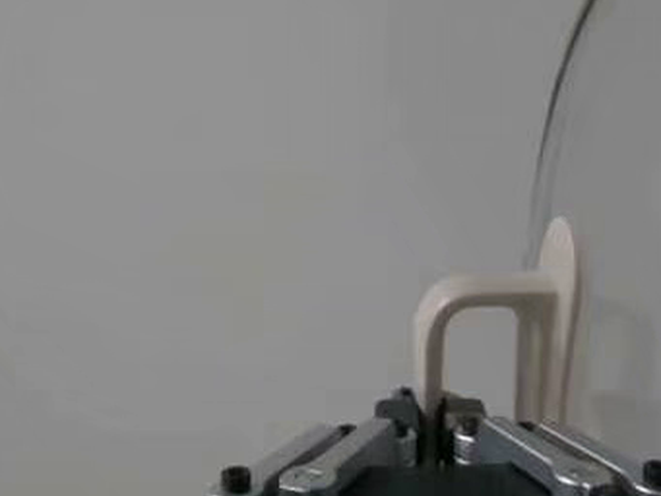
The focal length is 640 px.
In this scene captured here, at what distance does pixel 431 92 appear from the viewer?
584 millimetres

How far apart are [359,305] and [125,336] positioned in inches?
10.37

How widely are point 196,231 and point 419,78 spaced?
27.2 centimetres

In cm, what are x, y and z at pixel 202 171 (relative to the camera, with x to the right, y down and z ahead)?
(-12.6, -7.6, 65.5)

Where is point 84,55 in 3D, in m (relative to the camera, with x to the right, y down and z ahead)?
(-0.243, -0.191, 0.660)

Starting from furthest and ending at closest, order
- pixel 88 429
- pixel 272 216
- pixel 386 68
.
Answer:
pixel 88 429 > pixel 272 216 > pixel 386 68

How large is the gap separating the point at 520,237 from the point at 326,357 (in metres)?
0.23

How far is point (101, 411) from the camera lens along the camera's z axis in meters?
0.74

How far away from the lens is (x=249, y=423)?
69.9 cm

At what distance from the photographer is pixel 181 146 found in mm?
655

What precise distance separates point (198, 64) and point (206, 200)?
0.13 meters

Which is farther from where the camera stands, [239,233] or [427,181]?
[239,233]

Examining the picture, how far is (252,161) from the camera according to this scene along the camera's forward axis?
640 millimetres

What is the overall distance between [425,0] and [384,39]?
1.96 inches

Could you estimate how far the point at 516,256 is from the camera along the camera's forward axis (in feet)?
1.94

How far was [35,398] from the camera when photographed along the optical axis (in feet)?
2.48

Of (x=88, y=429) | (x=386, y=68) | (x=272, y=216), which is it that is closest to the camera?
(x=386, y=68)

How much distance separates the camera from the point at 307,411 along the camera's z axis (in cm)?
68.0

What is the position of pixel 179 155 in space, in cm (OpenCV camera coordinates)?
(-14.9, -9.2, 65.8)

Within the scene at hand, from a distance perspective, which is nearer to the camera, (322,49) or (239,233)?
(322,49)

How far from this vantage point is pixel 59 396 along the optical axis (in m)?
0.75

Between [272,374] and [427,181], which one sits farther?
[272,374]

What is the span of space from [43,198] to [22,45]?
154 millimetres
